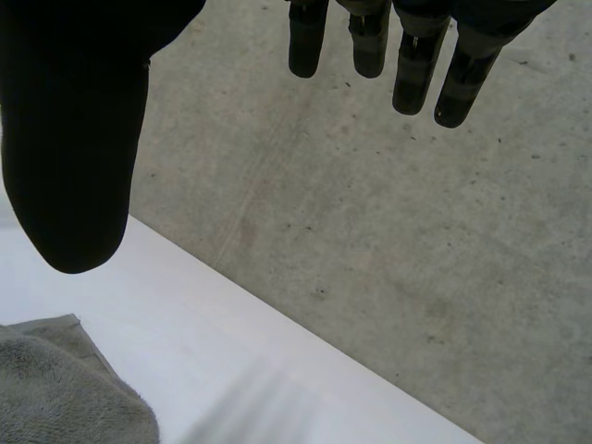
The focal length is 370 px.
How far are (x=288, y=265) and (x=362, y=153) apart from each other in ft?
0.803

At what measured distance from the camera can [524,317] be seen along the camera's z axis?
22.78 inches

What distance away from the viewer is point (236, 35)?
0.691 m

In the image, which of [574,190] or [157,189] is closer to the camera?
[574,190]

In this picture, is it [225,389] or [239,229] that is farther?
[239,229]

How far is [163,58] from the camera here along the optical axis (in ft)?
2.426

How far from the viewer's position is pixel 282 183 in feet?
2.236

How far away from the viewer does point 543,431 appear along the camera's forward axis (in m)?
0.579

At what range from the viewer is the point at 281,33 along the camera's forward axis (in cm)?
66.6

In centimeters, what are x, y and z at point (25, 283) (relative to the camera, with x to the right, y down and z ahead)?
(-35.6, 8.6, 48.0)

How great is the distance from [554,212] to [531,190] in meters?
0.047

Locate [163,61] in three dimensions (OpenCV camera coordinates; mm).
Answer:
(-264, -322, 739)

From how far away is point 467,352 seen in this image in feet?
1.986

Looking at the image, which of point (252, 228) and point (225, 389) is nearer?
point (225, 389)

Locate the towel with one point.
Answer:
(64, 397)

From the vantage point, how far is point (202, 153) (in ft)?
2.380

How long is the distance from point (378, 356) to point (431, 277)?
170 mm

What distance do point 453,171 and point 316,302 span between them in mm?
330
